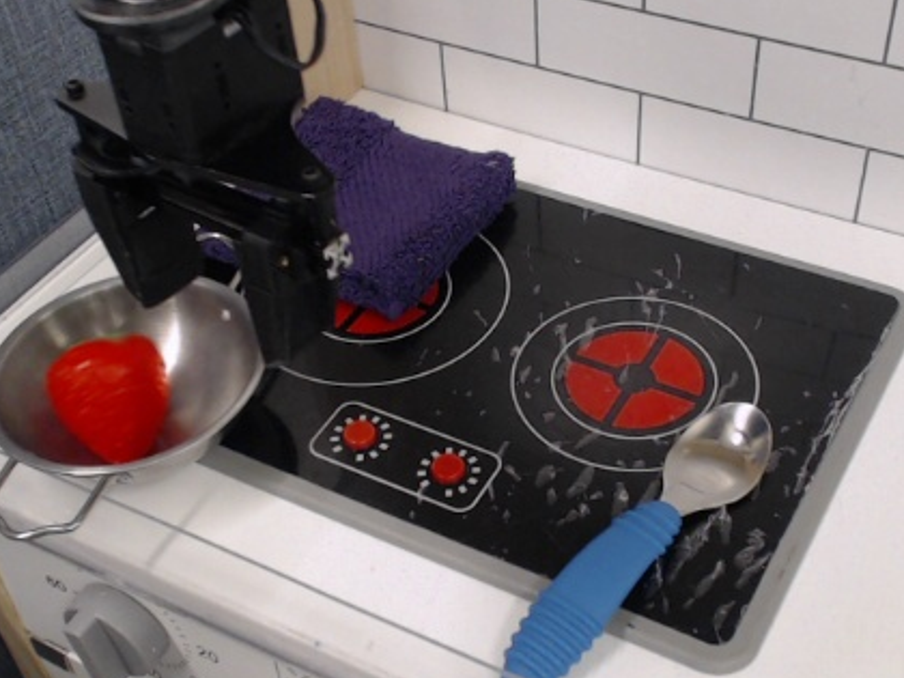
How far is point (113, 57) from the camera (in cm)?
34.3
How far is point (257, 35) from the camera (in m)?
0.353
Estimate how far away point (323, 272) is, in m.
0.357
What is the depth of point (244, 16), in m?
0.347
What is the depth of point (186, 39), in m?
0.333
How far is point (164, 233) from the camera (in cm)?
40.7
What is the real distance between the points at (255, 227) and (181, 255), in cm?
7.3
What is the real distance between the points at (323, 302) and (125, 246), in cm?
6.3
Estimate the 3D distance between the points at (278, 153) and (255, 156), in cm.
0.6
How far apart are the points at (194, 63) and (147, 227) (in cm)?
7.7
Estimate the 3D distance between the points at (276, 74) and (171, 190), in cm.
4.6
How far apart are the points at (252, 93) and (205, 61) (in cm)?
2.1
